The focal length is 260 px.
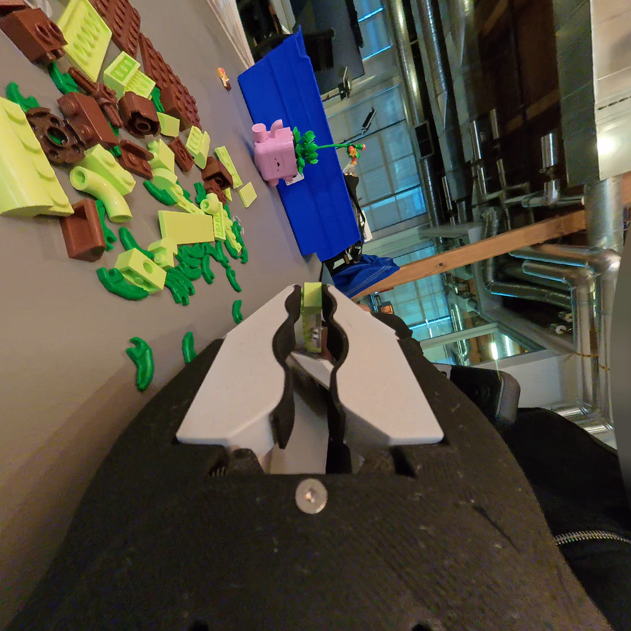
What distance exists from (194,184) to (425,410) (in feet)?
0.62

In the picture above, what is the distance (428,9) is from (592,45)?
3.45 metres

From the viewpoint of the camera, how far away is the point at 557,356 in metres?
2.72

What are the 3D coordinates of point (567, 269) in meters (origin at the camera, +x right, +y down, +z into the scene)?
(2.277, -0.418, 2.396)

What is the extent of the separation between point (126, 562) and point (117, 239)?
107 millimetres

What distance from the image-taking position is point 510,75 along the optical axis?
10.862ft

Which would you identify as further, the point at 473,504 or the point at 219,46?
the point at 219,46

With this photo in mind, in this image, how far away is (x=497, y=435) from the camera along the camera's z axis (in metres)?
0.07

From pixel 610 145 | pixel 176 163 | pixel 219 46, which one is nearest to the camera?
pixel 176 163

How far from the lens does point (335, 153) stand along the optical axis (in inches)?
15.14

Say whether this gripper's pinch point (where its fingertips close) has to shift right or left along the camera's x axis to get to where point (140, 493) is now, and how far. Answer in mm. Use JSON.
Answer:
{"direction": "left", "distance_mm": 36}

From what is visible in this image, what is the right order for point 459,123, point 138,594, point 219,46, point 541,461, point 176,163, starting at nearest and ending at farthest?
point 138,594, point 176,163, point 541,461, point 219,46, point 459,123

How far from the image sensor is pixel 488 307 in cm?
426.6

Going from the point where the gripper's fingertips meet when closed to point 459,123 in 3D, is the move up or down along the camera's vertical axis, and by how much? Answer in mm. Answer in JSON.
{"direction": "up", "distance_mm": 2980}

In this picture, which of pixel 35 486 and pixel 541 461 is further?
pixel 541 461

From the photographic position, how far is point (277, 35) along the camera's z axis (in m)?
1.62

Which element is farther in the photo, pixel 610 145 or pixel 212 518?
pixel 610 145

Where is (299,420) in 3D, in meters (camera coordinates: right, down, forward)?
(-0.014, 0.094, 0.235)

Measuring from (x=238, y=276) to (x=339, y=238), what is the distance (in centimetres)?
26.9

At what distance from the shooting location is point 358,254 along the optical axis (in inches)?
66.90

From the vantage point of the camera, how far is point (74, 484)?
0.07 m

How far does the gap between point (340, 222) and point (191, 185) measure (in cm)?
28.5

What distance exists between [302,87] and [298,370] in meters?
0.38

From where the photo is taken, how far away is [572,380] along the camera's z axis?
2639 millimetres

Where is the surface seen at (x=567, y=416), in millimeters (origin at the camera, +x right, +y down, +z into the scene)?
(2464, 984, 2586)

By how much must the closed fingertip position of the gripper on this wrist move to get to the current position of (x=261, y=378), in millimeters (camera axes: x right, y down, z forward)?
(-16, 33, -73)

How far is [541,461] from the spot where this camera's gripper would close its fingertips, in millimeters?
326
